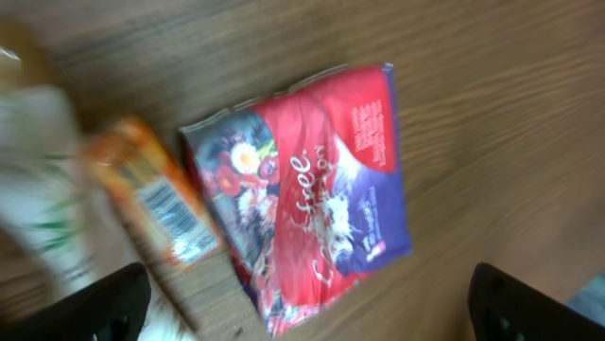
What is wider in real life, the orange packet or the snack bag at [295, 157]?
The snack bag.
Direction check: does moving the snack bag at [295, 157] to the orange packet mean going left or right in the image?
Left.
